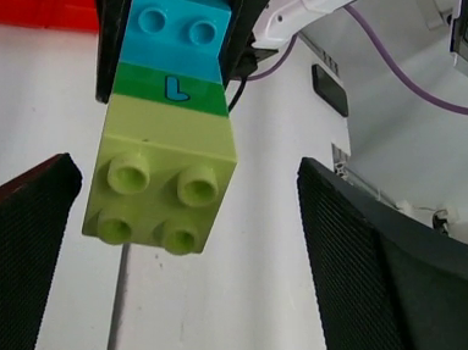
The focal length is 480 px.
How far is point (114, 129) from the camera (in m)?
0.107
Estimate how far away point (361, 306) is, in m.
0.095
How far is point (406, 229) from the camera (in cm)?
9.2
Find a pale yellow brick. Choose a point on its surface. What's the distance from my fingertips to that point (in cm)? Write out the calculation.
Where the fingertips would meet: pixel (183, 164), depth ≈ 14.9 cm
Pale yellow brick: pixel (161, 179), depth ≈ 11.1 cm
Ahead = object depth − fingertip depth = 11.1 − 14.9 = -3.8 cm
Right of the fingertips ≈ -0.3 cm
Down from the fingertips ≈ -0.1 cm
Distance = √(ahead² + right² + down²) = √((-3.8)² + (-0.3)² + (-0.1)²) = 3.8 cm
